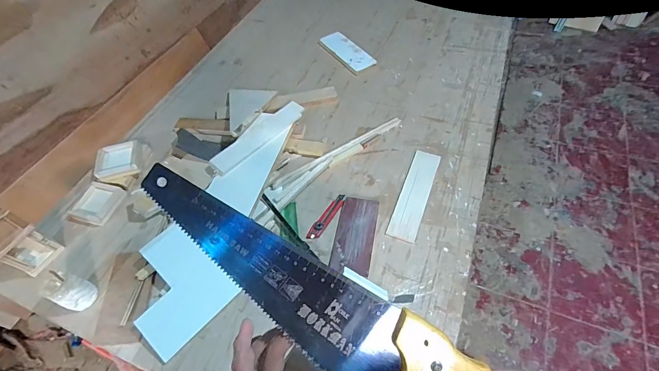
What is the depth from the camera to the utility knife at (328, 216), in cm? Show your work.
Opposite edges: (343, 194), (309, 239)
Real size across the view ≈ 14.6 cm
Apparent size = √((343 - 309)² + (239 - 194)²) = 56 px
Focal length ≈ 330 px
Distance from the camera = focal length · real size / apparent size = 330 · 14.6 / 56 = 86.0 cm
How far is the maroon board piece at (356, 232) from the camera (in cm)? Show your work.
Opposite edges: (356, 197), (341, 272)
Real size across the view ≈ 19.0 cm
Apparent size = √((356 - 341)² + (272 - 197)²) = 76 px
Distance from the camera = focal length · real size / apparent size = 330 · 19.0 / 76 = 82.5 cm
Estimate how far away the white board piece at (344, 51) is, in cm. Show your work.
Opposite edges: (326, 35), (367, 68)
Real size across the view ≈ 20.3 cm
Apparent size = √((367 - 326)² + (68 - 35)²) = 53 px
Distance from the camera = focal length · real size / apparent size = 330 · 20.3 / 53 = 126.4 cm
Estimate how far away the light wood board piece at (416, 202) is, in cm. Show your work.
Opposite edges: (428, 152), (399, 239)
Real size across the view ≈ 24.3 cm
Apparent size = √((428 - 399)² + (239 - 152)²) = 92 px
Distance from the camera = focal length · real size / apparent size = 330 · 24.3 / 92 = 87.2 cm
